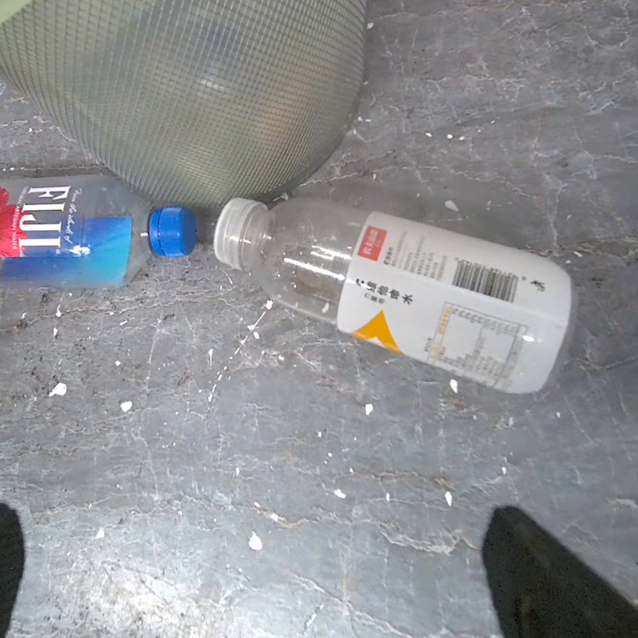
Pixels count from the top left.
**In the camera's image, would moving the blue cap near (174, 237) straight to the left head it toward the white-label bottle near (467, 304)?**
no

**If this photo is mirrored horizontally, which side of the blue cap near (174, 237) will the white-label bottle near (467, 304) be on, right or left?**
left

